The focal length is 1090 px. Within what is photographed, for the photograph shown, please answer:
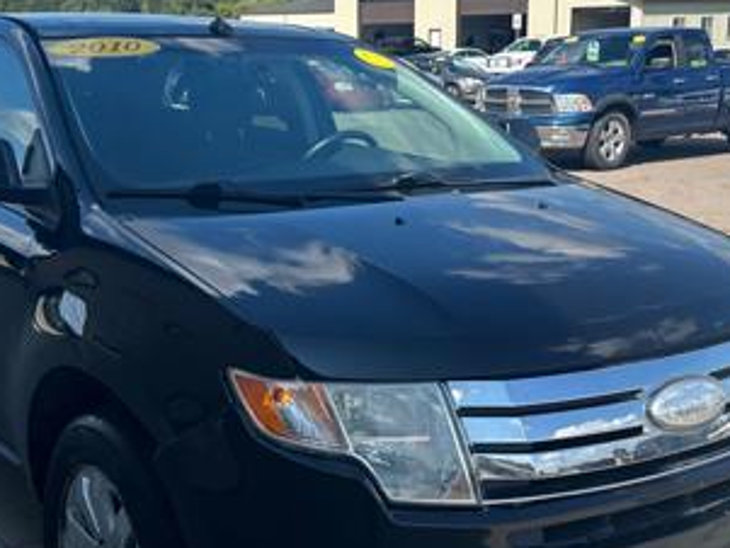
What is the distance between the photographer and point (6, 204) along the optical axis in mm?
3260

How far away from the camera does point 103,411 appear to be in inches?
108

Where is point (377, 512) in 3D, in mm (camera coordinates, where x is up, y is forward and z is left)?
(-475, 2183, -23)

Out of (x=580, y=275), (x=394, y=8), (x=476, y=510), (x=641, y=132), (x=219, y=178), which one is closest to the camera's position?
(x=476, y=510)

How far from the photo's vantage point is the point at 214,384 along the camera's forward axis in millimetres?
2318

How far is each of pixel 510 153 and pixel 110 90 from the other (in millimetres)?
1442

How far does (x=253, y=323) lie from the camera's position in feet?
7.56

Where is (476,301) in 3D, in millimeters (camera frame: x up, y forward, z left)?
(-61, 2427, -244)

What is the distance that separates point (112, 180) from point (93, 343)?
535 millimetres

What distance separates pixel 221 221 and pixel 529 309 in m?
0.88

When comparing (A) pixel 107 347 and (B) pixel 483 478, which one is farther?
(A) pixel 107 347

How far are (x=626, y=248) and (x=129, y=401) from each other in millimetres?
1324

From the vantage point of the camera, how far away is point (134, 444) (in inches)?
101

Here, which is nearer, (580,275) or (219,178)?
(580,275)

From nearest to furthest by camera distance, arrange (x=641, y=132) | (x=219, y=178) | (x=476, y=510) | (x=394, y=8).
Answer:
(x=476, y=510) → (x=219, y=178) → (x=641, y=132) → (x=394, y=8)

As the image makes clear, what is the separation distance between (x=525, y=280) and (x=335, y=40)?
2.05 meters

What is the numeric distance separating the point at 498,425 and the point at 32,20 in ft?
8.01

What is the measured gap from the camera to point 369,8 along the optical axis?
6492 cm

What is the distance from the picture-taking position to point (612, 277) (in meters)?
2.63

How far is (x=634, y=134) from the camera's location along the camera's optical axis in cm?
1579

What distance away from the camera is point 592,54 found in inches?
639

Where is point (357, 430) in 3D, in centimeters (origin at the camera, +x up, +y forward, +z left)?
(-32, 222, 2)

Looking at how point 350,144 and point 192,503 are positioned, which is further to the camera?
point 350,144
